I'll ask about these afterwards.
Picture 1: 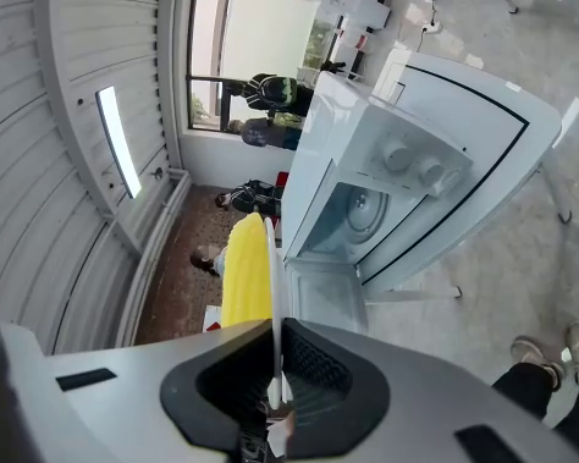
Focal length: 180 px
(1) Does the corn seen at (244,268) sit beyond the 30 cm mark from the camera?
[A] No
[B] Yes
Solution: [A]
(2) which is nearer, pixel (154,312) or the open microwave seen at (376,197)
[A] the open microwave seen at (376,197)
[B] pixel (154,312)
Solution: [A]
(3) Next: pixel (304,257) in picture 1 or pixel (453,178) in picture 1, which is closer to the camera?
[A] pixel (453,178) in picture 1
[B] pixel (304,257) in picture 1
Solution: [A]
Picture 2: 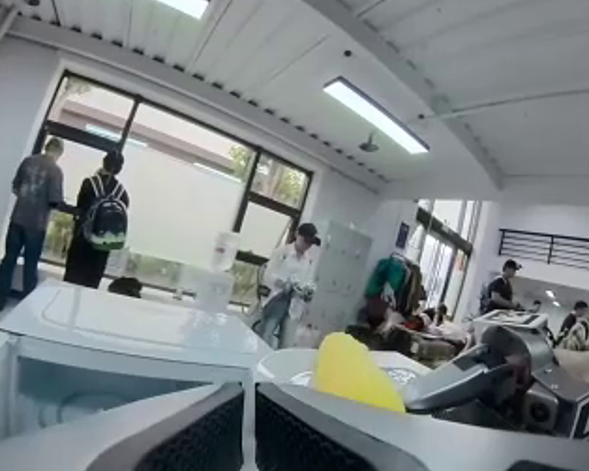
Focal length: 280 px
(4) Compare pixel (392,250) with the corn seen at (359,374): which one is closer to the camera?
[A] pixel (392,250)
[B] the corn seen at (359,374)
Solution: [B]
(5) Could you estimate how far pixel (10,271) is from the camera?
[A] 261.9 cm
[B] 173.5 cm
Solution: [B]
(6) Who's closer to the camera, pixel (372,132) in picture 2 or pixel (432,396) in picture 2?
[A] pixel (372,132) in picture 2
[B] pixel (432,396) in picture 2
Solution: [B]
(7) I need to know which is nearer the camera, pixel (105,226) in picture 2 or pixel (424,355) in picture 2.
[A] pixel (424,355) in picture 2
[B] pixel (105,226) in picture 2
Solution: [B]
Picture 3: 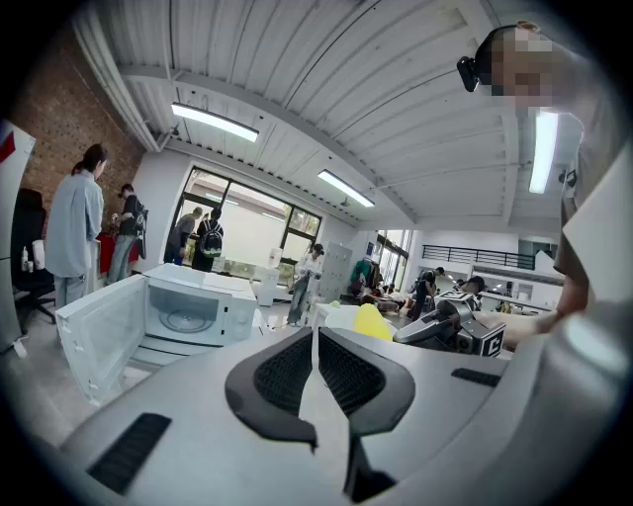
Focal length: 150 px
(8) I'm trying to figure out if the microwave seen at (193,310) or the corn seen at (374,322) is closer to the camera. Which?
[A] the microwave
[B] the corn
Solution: [B]
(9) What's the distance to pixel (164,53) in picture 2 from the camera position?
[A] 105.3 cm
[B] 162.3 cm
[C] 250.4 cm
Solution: [C]
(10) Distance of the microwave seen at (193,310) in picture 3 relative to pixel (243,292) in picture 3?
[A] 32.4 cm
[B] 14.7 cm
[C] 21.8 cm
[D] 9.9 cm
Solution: [A]
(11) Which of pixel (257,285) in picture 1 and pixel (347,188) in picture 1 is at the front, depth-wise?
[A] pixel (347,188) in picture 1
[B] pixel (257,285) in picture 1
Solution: [B]
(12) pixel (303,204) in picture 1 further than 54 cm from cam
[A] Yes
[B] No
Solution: [B]
